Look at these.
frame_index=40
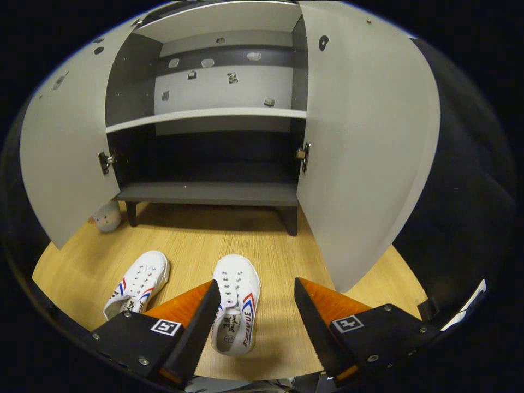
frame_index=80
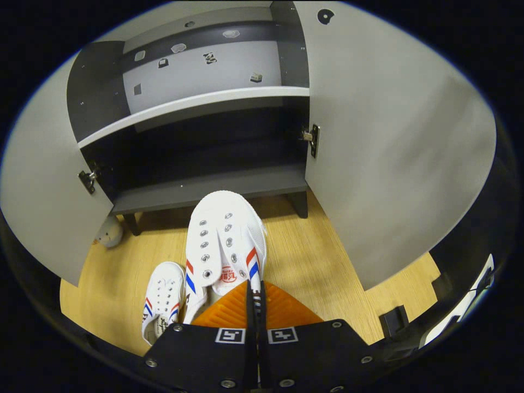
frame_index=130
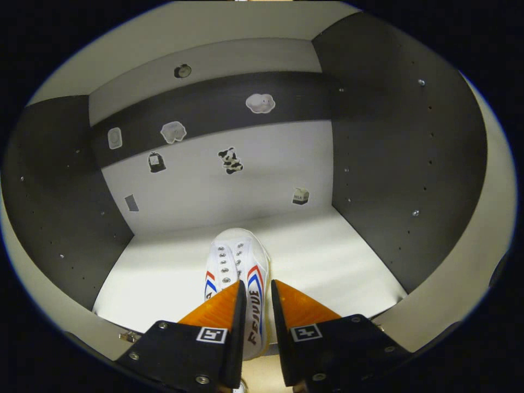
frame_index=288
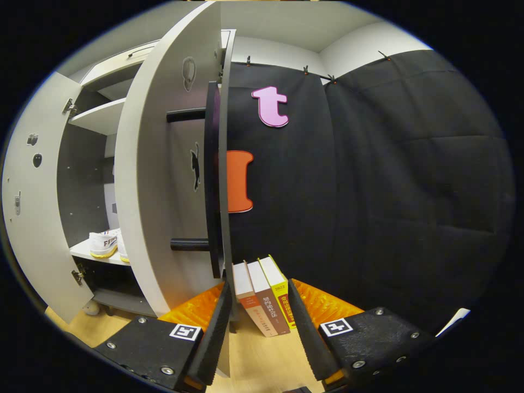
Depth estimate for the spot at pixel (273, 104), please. 80.1 cm
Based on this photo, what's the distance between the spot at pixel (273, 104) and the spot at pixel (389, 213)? 84.5 cm
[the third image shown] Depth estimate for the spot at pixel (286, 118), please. 26.6 cm
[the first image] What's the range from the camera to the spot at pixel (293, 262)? 33.2 cm
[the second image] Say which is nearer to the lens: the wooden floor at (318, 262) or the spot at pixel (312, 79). the spot at pixel (312, 79)
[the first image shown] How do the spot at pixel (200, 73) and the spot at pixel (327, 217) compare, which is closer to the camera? the spot at pixel (327, 217)
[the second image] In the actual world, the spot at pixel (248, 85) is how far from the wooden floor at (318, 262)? 51.8 cm
